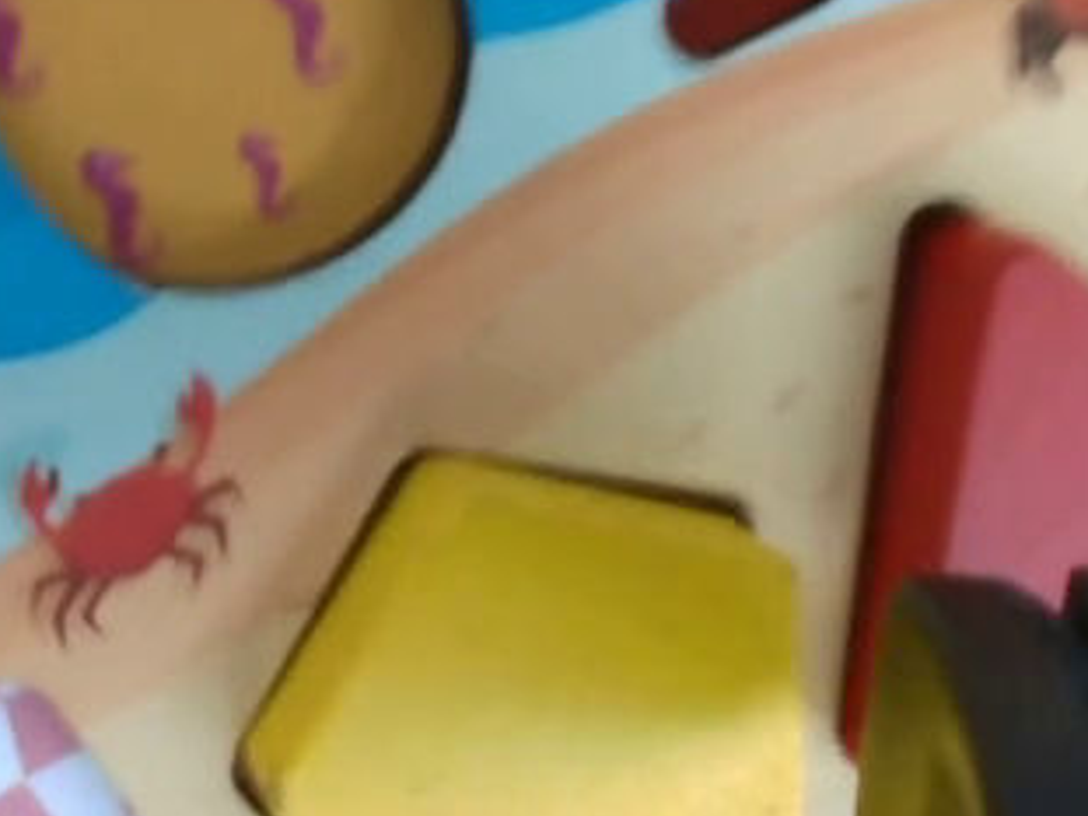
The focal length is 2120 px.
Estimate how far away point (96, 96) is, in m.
0.137
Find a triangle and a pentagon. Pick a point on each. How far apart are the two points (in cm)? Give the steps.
Triangle: pixel (1072, 436), depth ≈ 14.1 cm
Pentagon: pixel (530, 751), depth ≈ 13.7 cm
Gap across the image ≈ 4.1 cm
Depth gap = 14.1 - 13.7 = 0.4 cm
Distance = sqrt(gap across the image^2 + depth gap^2) = sqrt(4.1^2 + 0.4^2) = 4.1 cm
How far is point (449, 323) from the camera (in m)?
0.140
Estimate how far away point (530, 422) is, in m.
0.142
